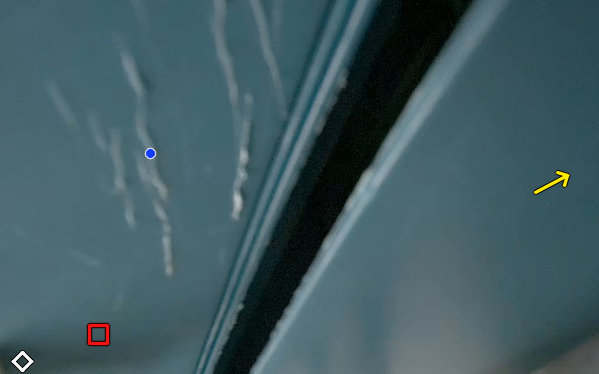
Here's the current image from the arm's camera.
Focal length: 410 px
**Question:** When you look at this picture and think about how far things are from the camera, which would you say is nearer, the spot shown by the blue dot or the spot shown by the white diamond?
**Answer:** the spot shown by the blue dot

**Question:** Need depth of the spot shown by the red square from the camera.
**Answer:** 7.2 cm

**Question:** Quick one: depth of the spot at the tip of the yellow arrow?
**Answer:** 4.4 cm

